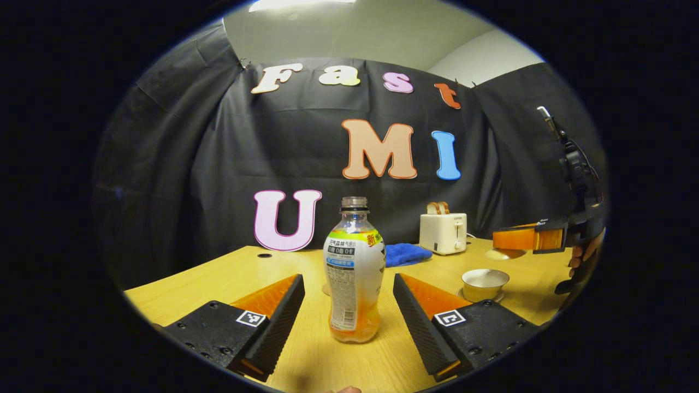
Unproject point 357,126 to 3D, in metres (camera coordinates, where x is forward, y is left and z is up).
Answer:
(0.703, -0.044, 0.368)

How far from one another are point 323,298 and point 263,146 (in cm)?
71.5

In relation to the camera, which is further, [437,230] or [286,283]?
[437,230]

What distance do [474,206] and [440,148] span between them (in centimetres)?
41.0

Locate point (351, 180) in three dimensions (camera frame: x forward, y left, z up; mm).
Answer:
(710, -17, 92)

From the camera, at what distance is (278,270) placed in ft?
1.38

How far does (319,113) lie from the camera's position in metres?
0.72

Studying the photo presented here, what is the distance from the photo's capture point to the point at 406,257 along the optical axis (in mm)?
459

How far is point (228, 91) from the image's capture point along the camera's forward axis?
0.64 metres

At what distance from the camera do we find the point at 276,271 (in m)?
0.41

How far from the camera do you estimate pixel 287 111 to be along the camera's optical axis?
699 mm

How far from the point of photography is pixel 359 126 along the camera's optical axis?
0.70 metres

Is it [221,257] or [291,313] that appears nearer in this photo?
[291,313]

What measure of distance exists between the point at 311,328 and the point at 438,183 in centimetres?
82.1

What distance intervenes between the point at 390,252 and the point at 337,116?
690 millimetres

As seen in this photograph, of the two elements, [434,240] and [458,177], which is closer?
[434,240]

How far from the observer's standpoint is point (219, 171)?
63.3 cm

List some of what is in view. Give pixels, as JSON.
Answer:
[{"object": "upright bottle", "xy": [353, 273]}]
